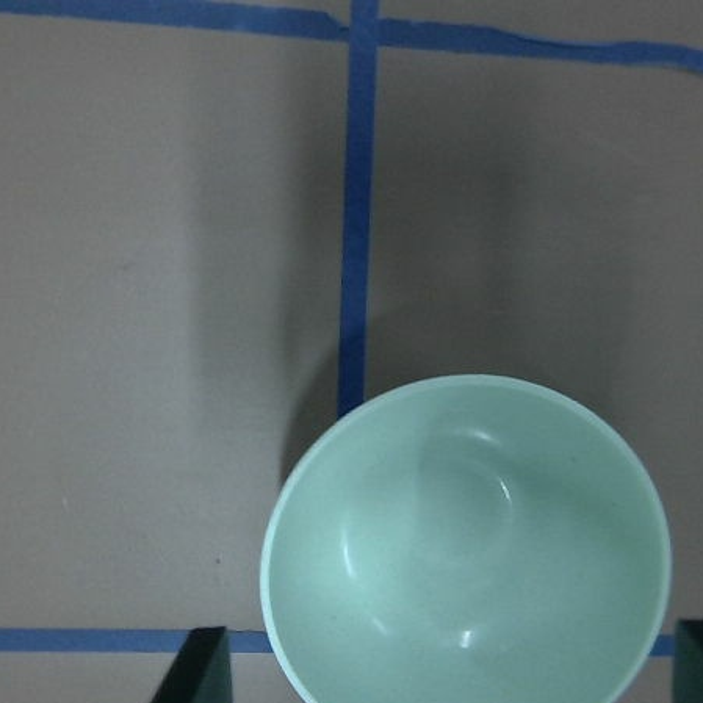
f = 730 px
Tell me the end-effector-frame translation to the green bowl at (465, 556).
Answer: 1.6 cm right, 2.7 cm down, 12.3 cm forward.
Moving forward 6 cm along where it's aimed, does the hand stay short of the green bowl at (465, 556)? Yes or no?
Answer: Yes.
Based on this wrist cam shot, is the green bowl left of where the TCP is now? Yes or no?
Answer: No.
